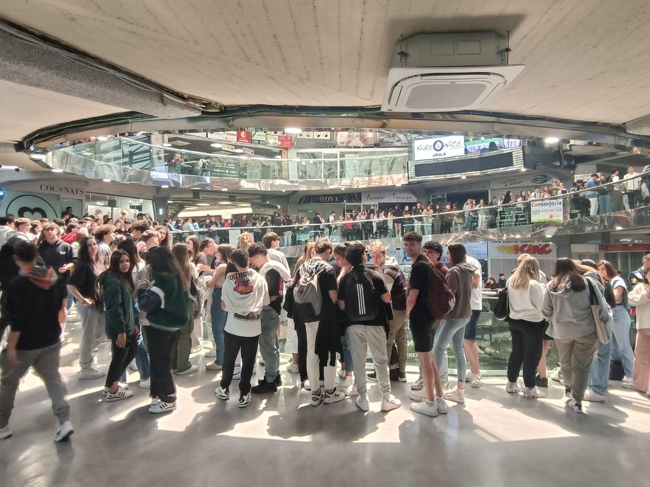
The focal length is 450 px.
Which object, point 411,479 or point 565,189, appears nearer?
point 411,479

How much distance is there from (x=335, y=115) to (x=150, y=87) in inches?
76.0

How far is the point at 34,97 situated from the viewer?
4679mm

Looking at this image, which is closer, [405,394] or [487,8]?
[487,8]

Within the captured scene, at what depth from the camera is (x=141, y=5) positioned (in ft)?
8.48

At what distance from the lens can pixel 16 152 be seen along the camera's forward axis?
7.54 metres

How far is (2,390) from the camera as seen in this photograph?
3.89 meters

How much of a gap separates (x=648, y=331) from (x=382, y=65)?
4.36 meters

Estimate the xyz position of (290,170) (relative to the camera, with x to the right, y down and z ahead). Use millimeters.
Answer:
(-1944, -4171, 25552)

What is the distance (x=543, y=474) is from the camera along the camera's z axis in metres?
3.34

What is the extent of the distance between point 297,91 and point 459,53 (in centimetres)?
189

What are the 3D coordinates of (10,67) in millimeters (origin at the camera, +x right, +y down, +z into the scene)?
(-2297, -1295, 3311)

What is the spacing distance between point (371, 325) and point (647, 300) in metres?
3.31

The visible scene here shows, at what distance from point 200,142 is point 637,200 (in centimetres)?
2406

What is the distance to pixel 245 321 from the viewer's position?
463 cm

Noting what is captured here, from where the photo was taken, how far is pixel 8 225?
7.45 meters

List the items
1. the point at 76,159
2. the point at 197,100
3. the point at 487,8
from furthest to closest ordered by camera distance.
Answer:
the point at 76,159, the point at 197,100, the point at 487,8

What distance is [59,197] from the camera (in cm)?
1813

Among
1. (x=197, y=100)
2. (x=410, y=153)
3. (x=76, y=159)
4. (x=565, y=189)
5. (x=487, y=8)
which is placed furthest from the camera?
(x=410, y=153)

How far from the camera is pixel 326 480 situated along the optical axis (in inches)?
130

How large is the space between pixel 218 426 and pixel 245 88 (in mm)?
3158

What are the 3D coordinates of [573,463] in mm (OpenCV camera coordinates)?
(1899, 1670, 3509)

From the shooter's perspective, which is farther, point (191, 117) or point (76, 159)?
point (76, 159)
